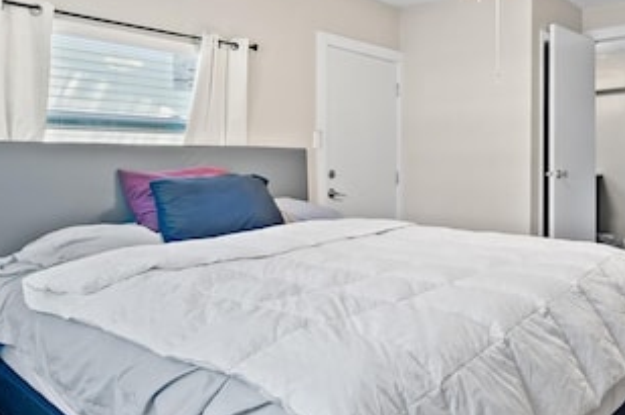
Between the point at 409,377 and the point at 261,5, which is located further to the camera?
the point at 261,5

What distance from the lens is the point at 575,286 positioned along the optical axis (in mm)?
1708

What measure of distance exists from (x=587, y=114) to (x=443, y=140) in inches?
44.8

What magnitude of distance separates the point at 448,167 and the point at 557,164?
821 millimetres

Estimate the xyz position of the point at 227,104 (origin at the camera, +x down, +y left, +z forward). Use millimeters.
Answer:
(-613, 497, 3273)

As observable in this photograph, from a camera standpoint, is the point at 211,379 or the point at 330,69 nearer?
the point at 211,379

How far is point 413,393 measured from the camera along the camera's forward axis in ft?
3.45

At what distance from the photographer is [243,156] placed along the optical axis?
10.9 ft

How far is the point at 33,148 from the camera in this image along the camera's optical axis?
2.46 meters

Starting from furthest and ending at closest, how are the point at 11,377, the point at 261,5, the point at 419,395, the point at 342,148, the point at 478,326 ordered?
the point at 342,148, the point at 261,5, the point at 11,377, the point at 478,326, the point at 419,395

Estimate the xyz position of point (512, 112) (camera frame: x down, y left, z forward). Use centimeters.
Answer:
(-70, -147, 408)

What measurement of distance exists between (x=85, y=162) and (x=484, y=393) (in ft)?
6.97

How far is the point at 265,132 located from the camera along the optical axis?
142 inches

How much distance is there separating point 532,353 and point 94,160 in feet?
6.94

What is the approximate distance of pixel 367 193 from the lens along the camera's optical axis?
4415 mm

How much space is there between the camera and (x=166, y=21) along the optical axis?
3.02 meters

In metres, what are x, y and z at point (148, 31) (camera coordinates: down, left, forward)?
(-0.94, 0.86, 2.92)

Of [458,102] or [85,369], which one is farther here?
[458,102]

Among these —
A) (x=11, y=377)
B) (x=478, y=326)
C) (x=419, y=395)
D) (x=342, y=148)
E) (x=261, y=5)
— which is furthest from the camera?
(x=342, y=148)

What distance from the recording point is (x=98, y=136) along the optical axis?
9.28ft

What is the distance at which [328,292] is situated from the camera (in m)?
1.58

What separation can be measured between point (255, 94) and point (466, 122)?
1.75m

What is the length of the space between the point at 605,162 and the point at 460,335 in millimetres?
6203
